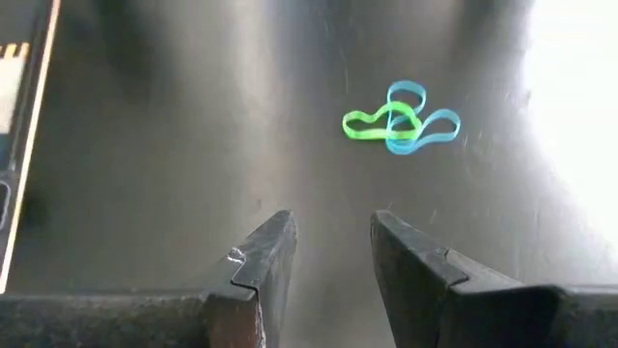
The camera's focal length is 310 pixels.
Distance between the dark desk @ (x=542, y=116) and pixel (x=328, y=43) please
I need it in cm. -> A straight line from the dark desk @ (x=542, y=116) to pixel (x=328, y=43) would be 23.2 centimeters long.
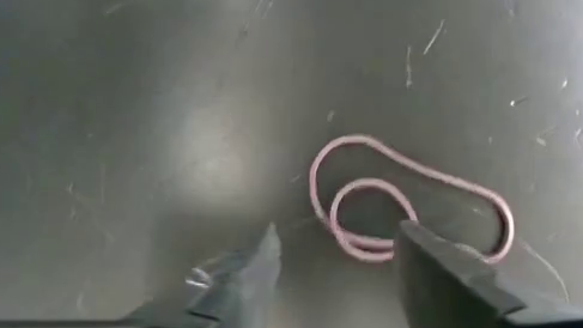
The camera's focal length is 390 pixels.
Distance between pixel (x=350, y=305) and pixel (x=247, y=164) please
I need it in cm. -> A straight line from pixel (x=350, y=305) to pixel (x=247, y=164) would be 6.6 centimeters long.
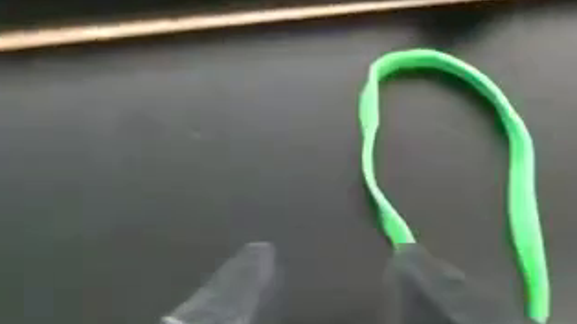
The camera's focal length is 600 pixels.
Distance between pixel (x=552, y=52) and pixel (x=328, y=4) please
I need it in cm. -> A straight line from pixel (x=552, y=52) to pixel (x=328, y=4) would be 6.5 centimeters long.
